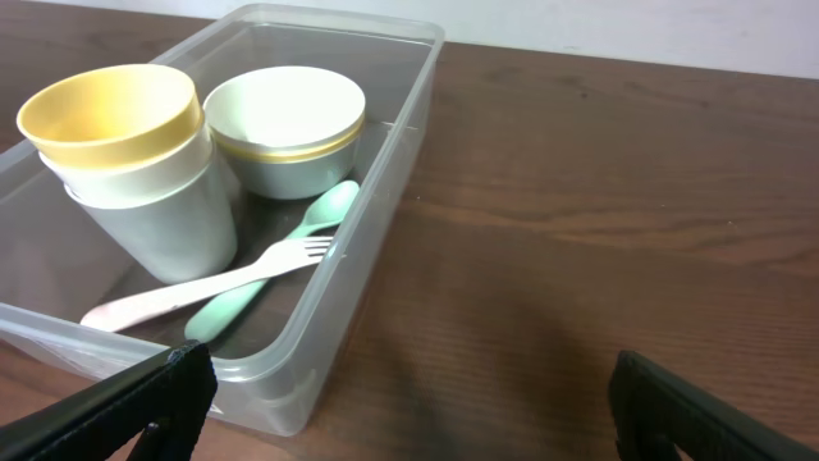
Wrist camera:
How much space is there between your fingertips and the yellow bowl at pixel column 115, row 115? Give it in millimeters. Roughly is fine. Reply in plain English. roughly 220 millimeters
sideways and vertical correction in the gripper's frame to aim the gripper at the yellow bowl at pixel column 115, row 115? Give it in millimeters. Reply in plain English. Move 156 millimeters to the left and 35 millimeters up.
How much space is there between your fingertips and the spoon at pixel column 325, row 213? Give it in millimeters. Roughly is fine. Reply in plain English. roughly 225 millimeters
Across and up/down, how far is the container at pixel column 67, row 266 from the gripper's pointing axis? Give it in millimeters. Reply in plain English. The alignment correction needed for the container at pixel column 67, row 266 in the gripper's frame is 197 millimeters to the left and 48 millimeters down.
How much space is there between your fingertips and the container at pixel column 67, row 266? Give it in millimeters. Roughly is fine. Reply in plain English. roughly 243 millimeters
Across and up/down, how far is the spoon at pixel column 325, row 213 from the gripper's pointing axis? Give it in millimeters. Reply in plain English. To line the gripper up with the spoon at pixel column 325, row 213 in its own frame, it should move 61 millimeters to the left and 46 millimeters down.
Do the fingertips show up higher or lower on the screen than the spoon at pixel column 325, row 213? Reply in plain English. In the image, the fingertips appear lower than the spoon at pixel column 325, row 213.
